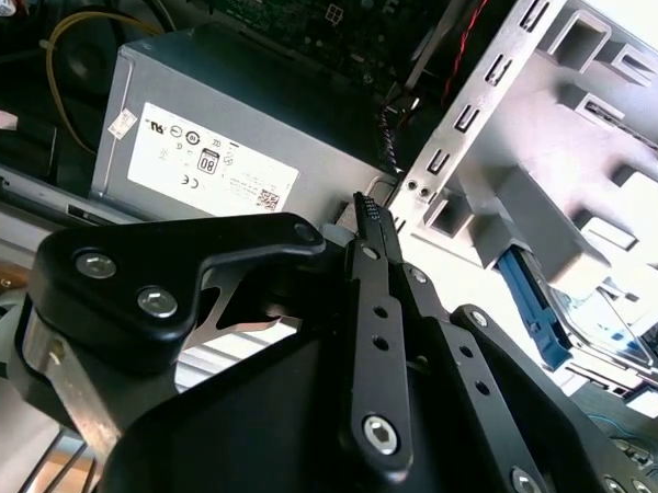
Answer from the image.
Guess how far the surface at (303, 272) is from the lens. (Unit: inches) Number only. 4.3
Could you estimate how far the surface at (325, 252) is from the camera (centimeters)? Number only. 11.9
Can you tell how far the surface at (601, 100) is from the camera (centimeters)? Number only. 30.8
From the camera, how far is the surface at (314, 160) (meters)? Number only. 0.209
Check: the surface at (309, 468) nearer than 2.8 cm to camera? No
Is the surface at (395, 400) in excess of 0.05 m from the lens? Yes
